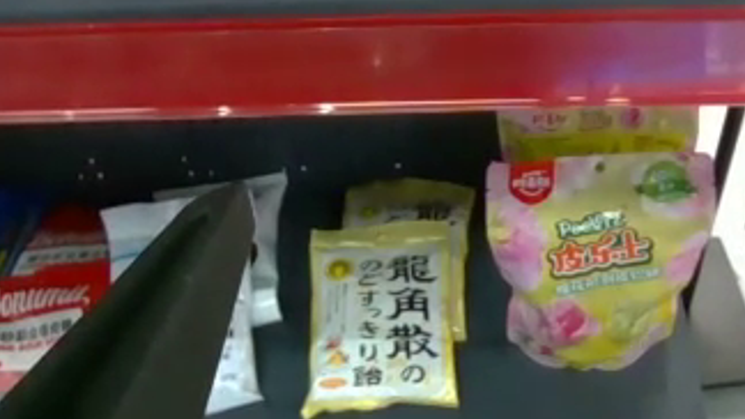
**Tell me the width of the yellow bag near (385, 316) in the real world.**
14.1 centimeters

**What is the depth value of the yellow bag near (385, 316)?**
69.6 centimeters

